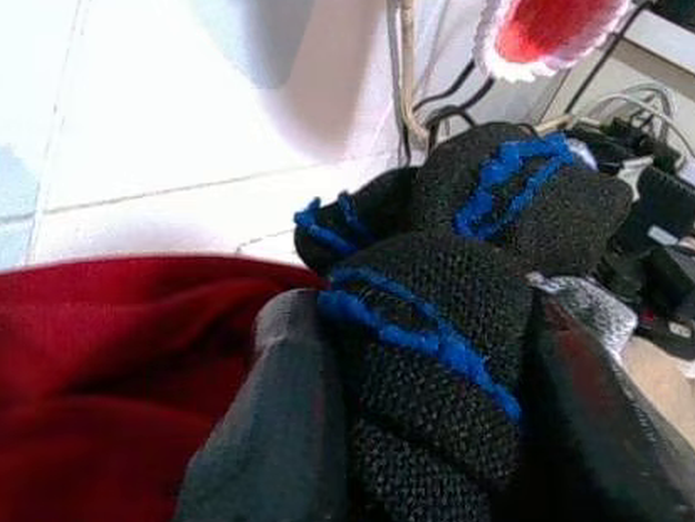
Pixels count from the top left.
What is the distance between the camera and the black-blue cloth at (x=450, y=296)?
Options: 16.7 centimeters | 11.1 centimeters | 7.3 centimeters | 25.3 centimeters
7.3 centimeters
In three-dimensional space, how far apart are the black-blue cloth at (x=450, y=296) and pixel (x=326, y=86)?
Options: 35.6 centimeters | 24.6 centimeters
35.6 centimeters
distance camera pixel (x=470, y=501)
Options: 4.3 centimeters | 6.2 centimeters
6.2 centimeters
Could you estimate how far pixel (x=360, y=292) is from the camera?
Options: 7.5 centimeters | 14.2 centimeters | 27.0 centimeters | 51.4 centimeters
7.5 centimeters
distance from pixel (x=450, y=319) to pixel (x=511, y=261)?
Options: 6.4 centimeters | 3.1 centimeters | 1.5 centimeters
1.5 centimeters
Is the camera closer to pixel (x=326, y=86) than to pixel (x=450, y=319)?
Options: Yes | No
No
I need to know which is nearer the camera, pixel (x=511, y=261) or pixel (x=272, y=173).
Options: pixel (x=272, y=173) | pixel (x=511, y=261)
pixel (x=511, y=261)
